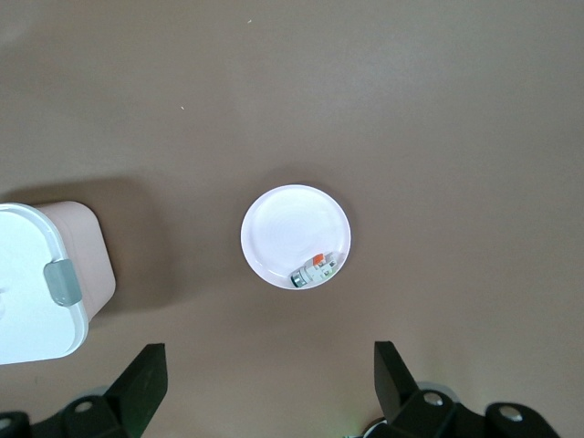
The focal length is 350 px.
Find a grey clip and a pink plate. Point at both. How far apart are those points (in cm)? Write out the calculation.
Grey clip: at (61, 282), depth ≈ 48.5 cm
Pink plate: at (284, 227), depth ≈ 60.2 cm
Difference across the image ≈ 31.5 cm
Depth difference = 60.2 − 48.5 = 11.7 cm
Distance = √(difference across the image² + depth difference²) = √(31.5² + 11.7²) = 33.6 cm
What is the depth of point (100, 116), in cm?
57.8
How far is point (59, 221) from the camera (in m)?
0.515
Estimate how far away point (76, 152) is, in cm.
59.6
